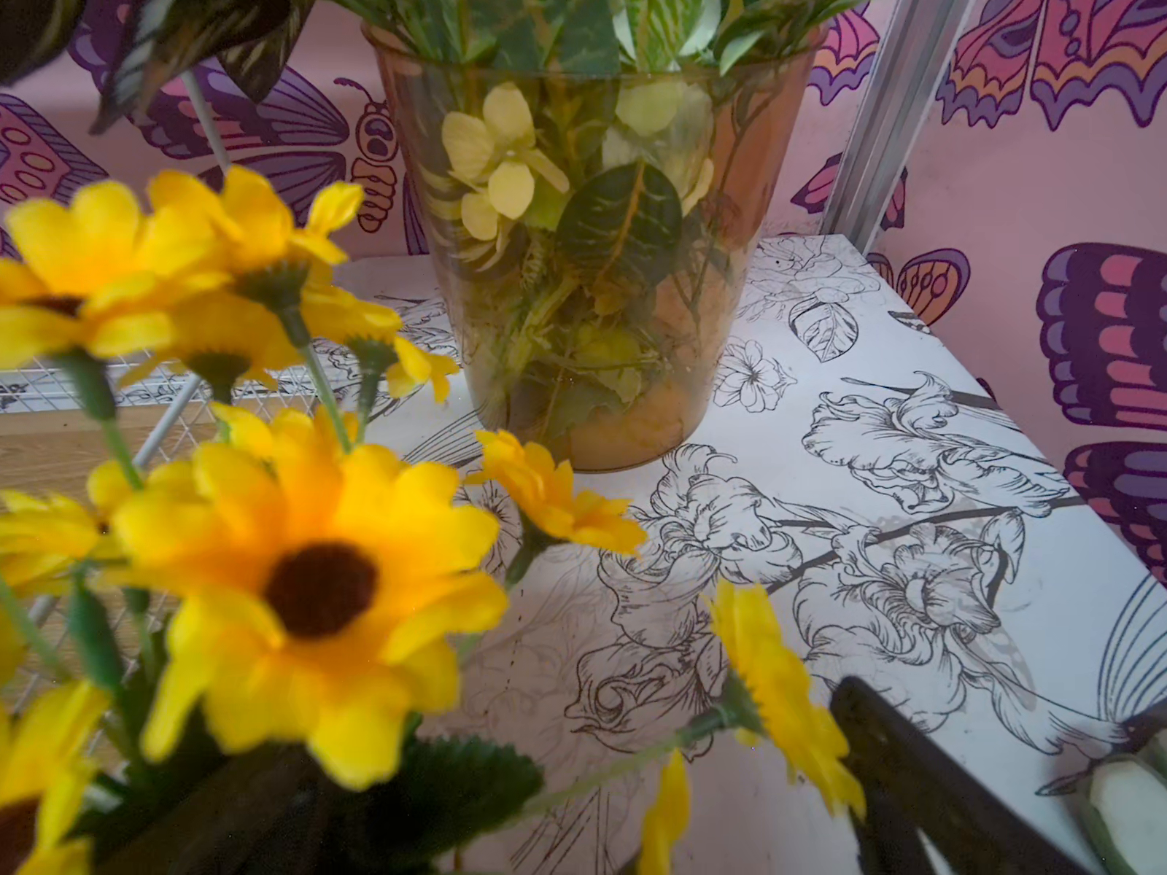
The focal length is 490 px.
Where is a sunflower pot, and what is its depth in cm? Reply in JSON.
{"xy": [596, 187], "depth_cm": 15.2}
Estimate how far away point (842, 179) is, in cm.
42.1
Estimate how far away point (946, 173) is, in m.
0.356
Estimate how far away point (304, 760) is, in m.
0.081
